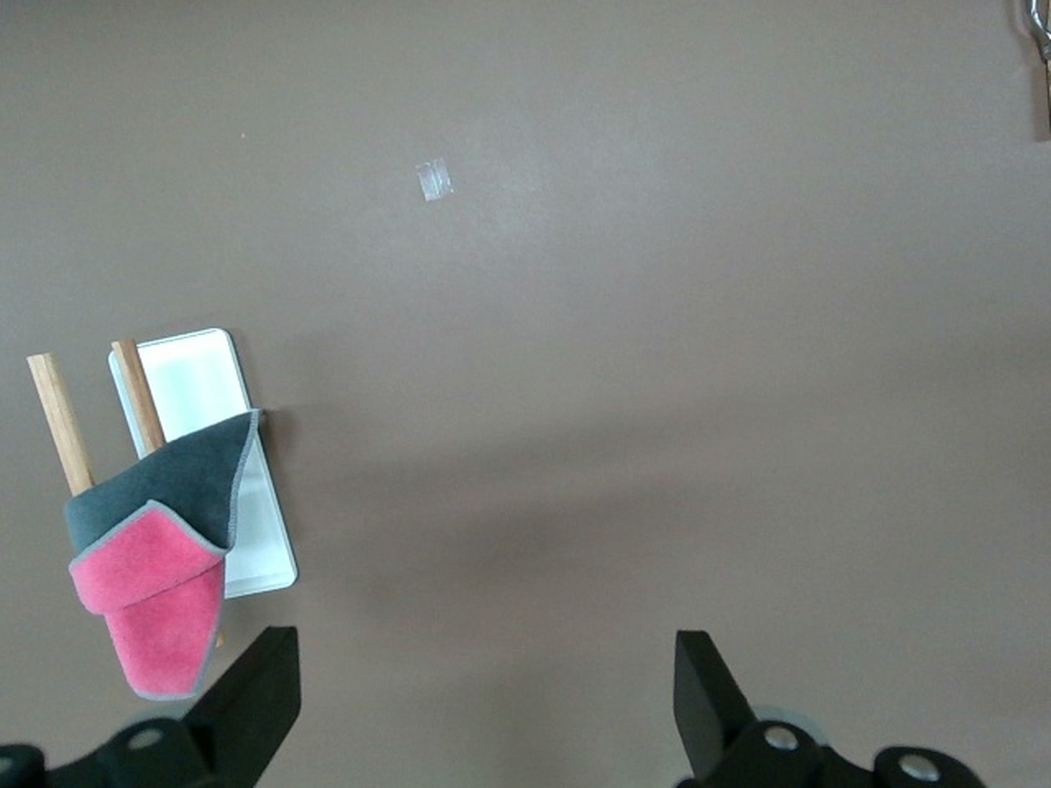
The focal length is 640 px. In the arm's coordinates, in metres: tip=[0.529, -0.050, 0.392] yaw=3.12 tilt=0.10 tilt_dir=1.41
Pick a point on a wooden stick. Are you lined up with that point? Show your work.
Wooden stick: pixel (50, 381)
Spot straight below the gripper: (525, 385)
Offset right in the image ≈ -0.271 m
Offset up in the image ≈ 0.039 m
Image right, in the arm's axes = (cos(yaw), sin(yaw)) = (cos(3.12), sin(3.12)) = (-1.000, 0.022)
Image up, in the arm's axes = (-sin(yaw), cos(yaw)) = (-0.022, -1.000)
Move = offset right × image right + offset up × image up = -0.271 × (-1.000, 0.022) + 0.039 × (-0.022, -1.000) = (0.270, -0.045) m
Goal = tip + move = (0.529, -0.050) + (0.270, -0.045) = (0.799, -0.095) m
Distance to move = √(0.270² + (-0.045)²) = 0.274 m
Lined up (within 0.02 m)? 0.274 ≥ 0.02, so no
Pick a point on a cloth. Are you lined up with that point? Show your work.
Cloth: pixel (151, 532)
Spot straight below the gripper: (525, 385)
Offset right in the image ≈ -0.260 m
Offset up in the image ≈ -0.078 m
Image right, in the arm's axes = (cos(yaw), sin(yaw)) = (cos(3.12), sin(3.12)) = (-1.000, 0.022)
Image up, in the arm's axes = (-sin(yaw), cos(yaw)) = (-0.022, -1.000)
Move = offset right × image right + offset up × image up = -0.260 × (-1.000, 0.022) + (-0.078) × (-0.022, -1.000) = (0.262, 0.072) m
Goal = tip + move = (0.529, -0.050) + (0.262, 0.072) = (0.791, 0.022) m
Distance to move = √(0.262² + 0.072²) = 0.272 m
Lined up (within 0.02 m)? 0.272 ≥ 0.02, so no
